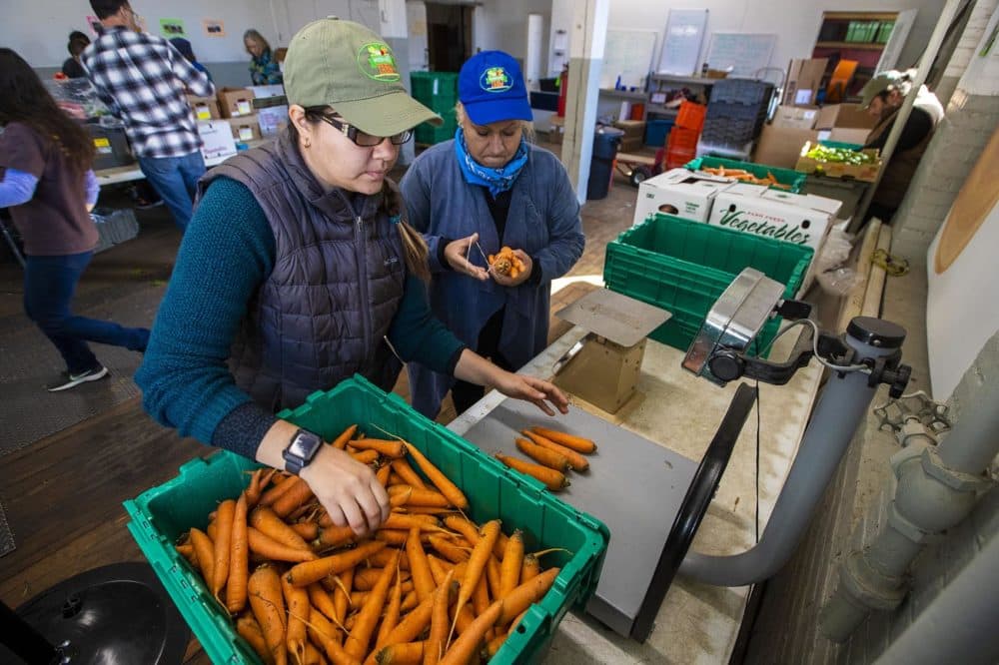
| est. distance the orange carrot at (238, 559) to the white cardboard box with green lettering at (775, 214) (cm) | 160.4 |
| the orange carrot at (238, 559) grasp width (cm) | 2.5 |
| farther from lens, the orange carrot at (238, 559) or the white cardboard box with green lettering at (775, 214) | white cardboard box with green lettering |
